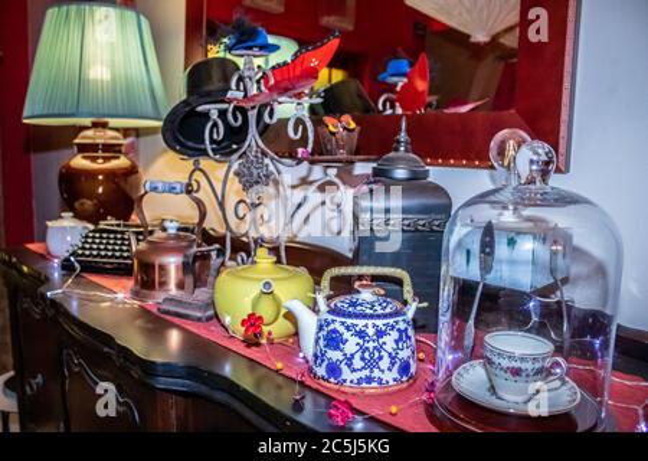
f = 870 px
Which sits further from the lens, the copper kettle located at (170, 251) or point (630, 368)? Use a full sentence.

Depth comparison of point (630, 368) and the copper kettle located at (170, 251): the farther is the copper kettle located at (170, 251).

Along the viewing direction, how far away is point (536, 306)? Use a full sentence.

The z-distance from the camera to point (536, 306) is 1.35 m.

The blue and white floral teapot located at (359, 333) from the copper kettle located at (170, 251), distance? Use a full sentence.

The blue and white floral teapot located at (359, 333) and the copper kettle located at (170, 251) sit about 0.51 m from each other.

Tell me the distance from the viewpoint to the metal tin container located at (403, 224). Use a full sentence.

The distance between the lens and the metal tin container located at (403, 224) is 1.36 m.

